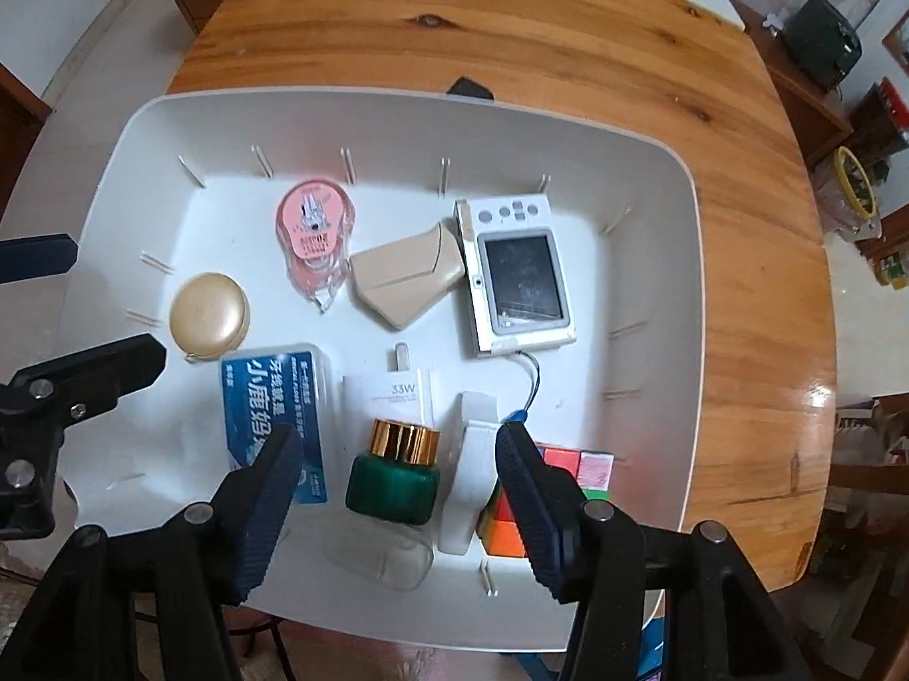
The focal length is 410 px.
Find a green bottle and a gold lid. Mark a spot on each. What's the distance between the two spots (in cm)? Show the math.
Green bottle: at (392, 477), depth ≈ 15.9 cm
Gold lid: at (402, 441), depth ≈ 17.0 cm
Difference across the image ≈ 1.3 cm
Depth difference = 17.0 − 15.9 = 1.1 cm
Straight-line distance = √(difference across the image² + depth difference²) = √(1.3² + 1.1²) = 1.7 cm
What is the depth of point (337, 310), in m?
0.238
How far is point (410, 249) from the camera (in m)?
0.217
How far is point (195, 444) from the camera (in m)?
0.227
